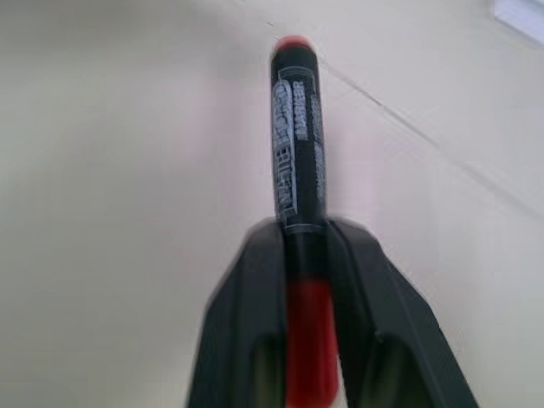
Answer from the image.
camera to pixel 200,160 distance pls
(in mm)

155

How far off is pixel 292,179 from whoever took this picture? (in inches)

3.8

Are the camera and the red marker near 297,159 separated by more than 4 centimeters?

Yes.

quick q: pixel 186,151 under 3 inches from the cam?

No.

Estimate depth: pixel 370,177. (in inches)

6.9

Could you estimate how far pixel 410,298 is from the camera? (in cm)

6.5

